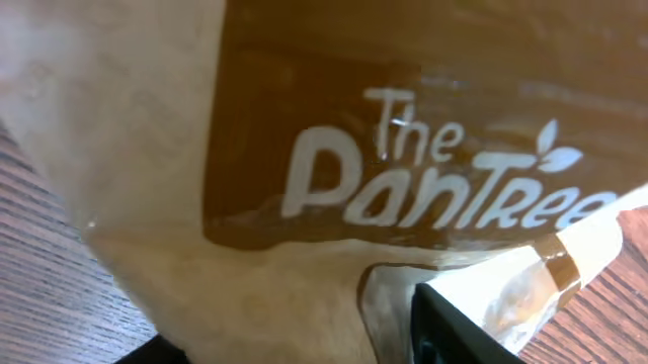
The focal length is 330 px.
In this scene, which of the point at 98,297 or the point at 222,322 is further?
the point at 98,297

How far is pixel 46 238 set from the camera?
3.22 inches

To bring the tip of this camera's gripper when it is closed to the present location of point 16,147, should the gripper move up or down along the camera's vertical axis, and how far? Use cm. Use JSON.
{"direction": "up", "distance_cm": 4.2}

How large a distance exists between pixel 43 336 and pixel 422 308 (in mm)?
109

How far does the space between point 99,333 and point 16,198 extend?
4.7cm

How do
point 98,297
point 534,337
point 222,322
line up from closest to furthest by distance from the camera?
point 222,322 < point 98,297 < point 534,337

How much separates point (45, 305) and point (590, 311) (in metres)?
0.18

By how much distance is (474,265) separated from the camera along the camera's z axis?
0.310 feet

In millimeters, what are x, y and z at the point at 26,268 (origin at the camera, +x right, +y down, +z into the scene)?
(-78, 22, 85)

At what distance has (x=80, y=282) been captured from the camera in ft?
0.29

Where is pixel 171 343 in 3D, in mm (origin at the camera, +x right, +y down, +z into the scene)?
(-28, 29, 60)

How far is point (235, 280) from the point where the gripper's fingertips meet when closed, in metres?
0.04

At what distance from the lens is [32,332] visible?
95 mm

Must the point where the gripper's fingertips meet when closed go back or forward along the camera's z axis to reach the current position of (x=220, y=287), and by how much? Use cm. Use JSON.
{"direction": "back", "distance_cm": 3.3}

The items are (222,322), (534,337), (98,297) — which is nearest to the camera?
(222,322)

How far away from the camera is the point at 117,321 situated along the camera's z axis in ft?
0.32

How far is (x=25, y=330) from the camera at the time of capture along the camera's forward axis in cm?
9.4

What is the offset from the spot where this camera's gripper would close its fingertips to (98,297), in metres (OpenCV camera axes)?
(-0.063, -0.001, -0.003)

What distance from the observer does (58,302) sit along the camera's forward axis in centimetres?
9.1

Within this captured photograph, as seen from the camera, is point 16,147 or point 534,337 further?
point 534,337

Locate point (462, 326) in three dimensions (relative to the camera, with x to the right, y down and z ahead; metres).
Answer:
(0.028, 0.030, 0.067)

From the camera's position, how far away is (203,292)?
2.45 inches

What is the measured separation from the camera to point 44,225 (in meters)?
0.08

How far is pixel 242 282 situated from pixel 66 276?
0.06 metres
